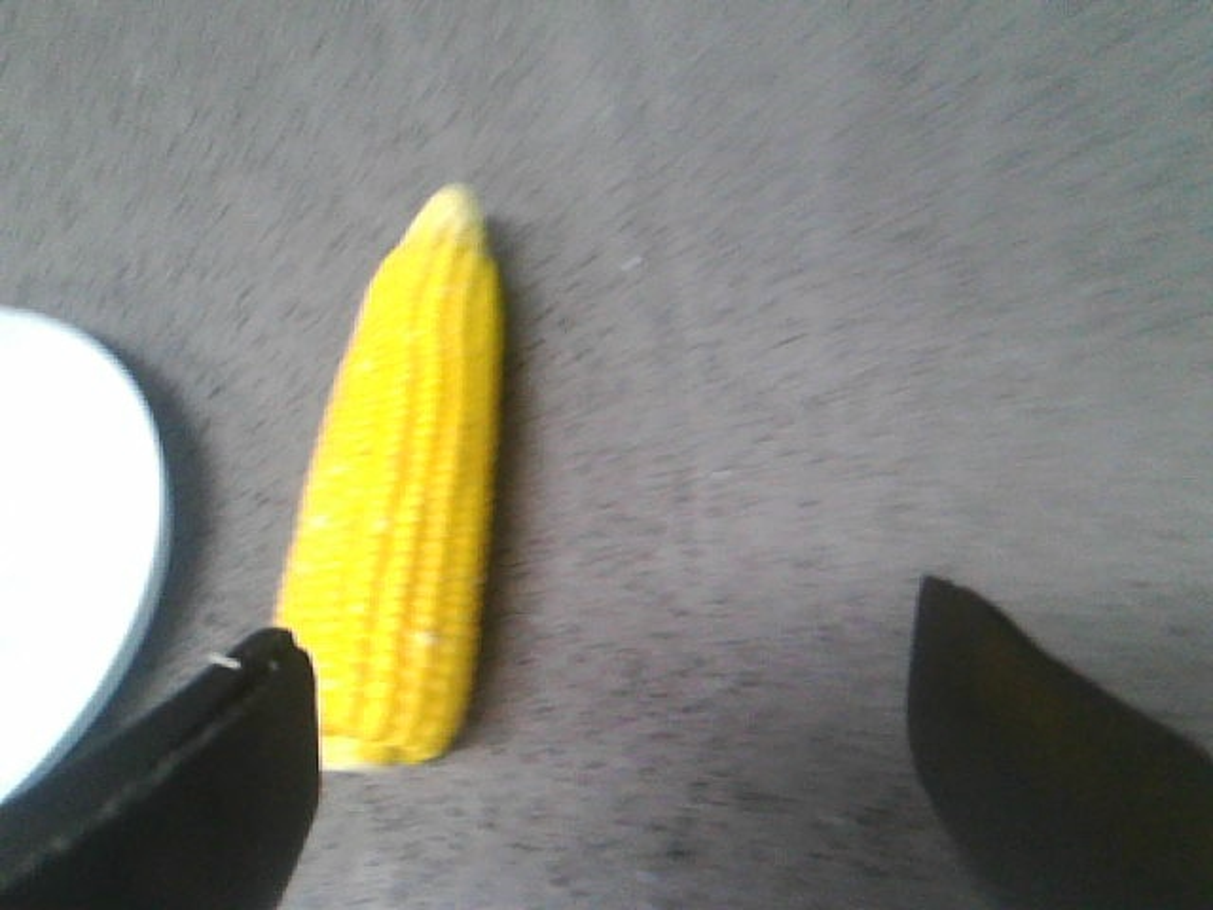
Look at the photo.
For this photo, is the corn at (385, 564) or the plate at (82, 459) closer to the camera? corn
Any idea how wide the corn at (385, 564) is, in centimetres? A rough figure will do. 5
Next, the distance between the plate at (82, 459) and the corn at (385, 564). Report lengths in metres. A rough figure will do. 0.14
